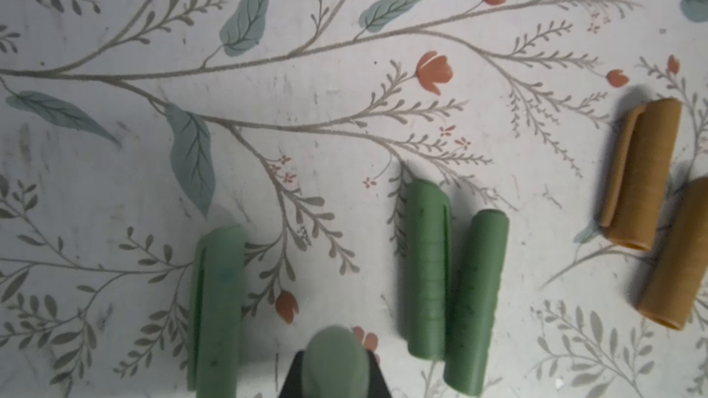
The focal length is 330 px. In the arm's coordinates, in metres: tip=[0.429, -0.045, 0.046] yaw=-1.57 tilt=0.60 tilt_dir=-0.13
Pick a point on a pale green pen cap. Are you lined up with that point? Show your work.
Pale green pen cap: at (335, 391)
Going straight down, the gripper lands at: (331, 367)
Offset right in the image ≈ -0.001 m
Offset up in the image ≈ 0.004 m
Image right, in the arm's axes = (cos(yaw), sin(yaw)) = (cos(-1.57), sin(-1.57)) = (0.001, -1.000)
Image up, in the arm's axes = (-sin(yaw), cos(yaw)) = (1.000, 0.001)
Move = offset right * image right + offset up * image up = -0.001 * (0.001, -1.000) + 0.004 * (1.000, 0.001) = (0.004, 0.001) m
Goal = tip + move = (0.429, -0.045) + (0.004, 0.001) = (0.433, -0.044) m
Length of the move = sqrt(0.004^2 + 0.001^2) = 0.004 m
Lined up (within 0.02 m)? 0.004 < 0.02, so yes
